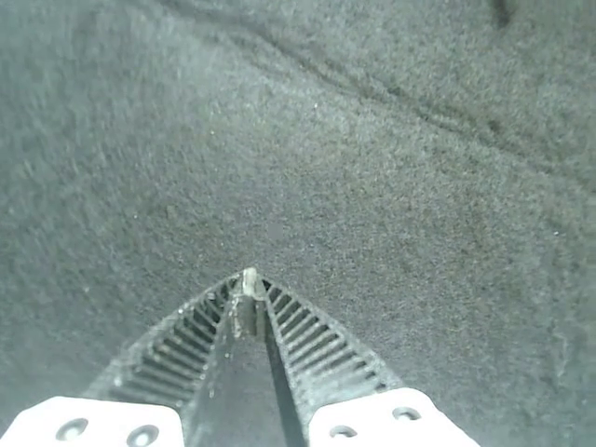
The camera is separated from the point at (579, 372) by 17 centimeters.
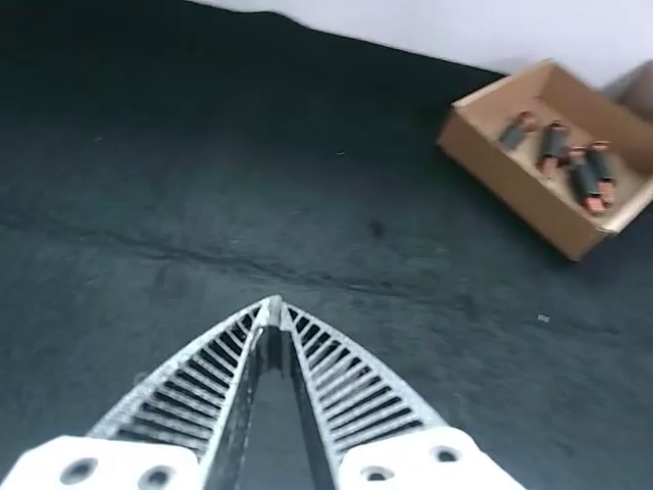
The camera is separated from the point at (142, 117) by 34 centimeters.
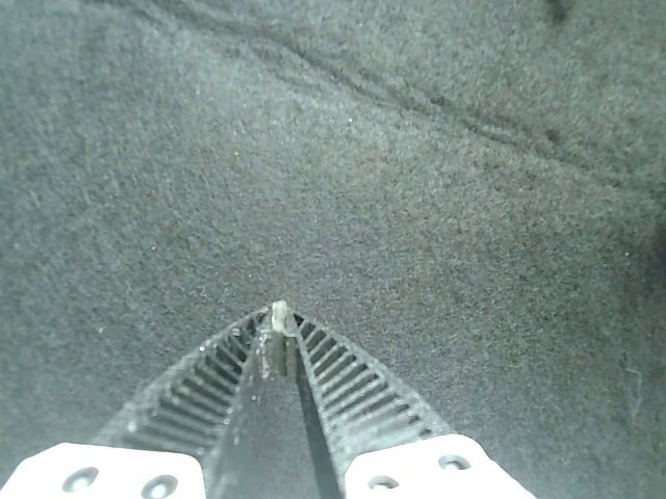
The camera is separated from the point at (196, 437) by 9 centimeters.
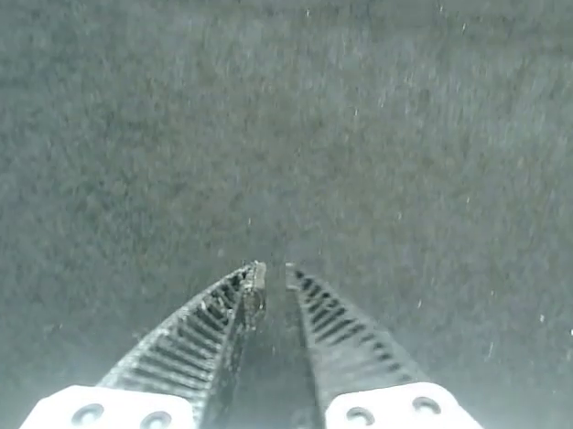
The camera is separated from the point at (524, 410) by 15 centimeters.
